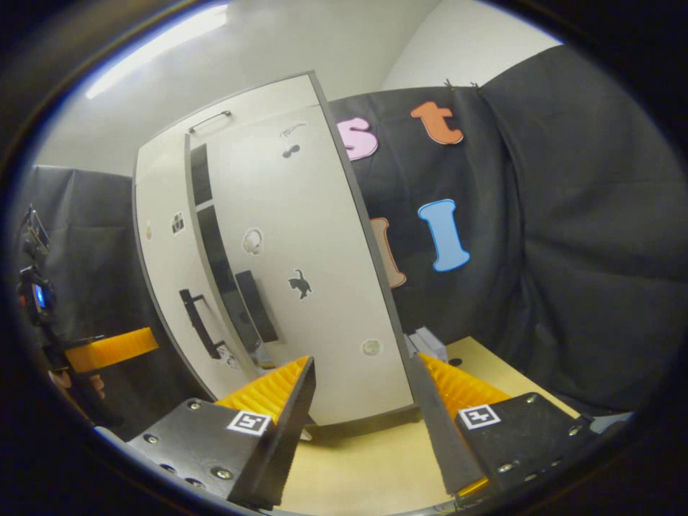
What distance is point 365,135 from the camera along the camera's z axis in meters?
0.780

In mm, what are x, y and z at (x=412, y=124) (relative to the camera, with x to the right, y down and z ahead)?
(266, -620, 760)

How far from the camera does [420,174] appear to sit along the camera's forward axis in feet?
2.549

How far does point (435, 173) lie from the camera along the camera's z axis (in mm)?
770

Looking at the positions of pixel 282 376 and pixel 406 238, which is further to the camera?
pixel 406 238

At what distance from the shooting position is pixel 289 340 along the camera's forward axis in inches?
15.84

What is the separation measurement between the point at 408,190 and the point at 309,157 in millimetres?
516

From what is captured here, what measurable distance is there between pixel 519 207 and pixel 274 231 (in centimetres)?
86.4

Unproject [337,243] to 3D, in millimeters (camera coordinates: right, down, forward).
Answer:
(-11, -29, 393)

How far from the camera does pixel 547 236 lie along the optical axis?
575 mm

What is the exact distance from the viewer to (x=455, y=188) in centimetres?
75.7

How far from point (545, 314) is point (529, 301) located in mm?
102

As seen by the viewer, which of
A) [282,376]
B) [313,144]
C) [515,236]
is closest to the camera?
[282,376]

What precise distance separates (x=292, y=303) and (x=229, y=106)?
0.550 m

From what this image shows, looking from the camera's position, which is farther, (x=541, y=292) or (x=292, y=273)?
(x=541, y=292)

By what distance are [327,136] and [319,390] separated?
0.583 meters

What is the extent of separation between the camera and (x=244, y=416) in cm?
6.2

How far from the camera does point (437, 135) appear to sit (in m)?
0.742

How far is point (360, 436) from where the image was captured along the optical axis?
461mm

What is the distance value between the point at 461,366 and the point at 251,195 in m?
0.860

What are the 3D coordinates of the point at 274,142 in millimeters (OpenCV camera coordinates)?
(-139, -255, 386)

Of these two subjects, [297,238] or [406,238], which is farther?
[406,238]

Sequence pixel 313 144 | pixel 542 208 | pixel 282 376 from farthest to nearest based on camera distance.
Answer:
pixel 542 208 > pixel 313 144 > pixel 282 376
